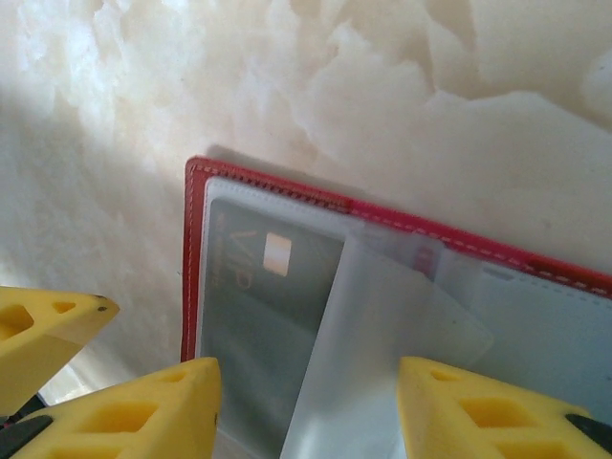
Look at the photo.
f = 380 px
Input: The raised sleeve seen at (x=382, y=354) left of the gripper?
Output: Nope
